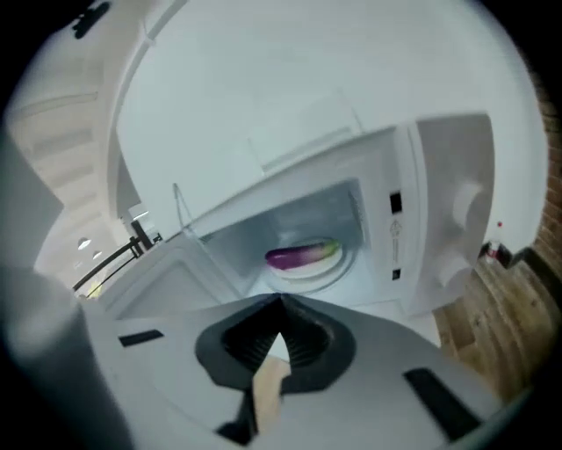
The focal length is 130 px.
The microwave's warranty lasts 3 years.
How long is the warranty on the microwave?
3 years
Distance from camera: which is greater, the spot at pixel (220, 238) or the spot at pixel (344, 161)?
the spot at pixel (220, 238)
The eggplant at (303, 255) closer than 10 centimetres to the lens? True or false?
false
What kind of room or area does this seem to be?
A kitchen-like area
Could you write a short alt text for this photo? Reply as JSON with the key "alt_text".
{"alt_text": "Wrist-camera view of a purple and green eggplant on a round white dish inside an open white microwave"}
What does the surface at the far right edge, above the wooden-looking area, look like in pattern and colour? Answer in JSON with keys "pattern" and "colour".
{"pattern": "brick-like", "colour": "brown"}
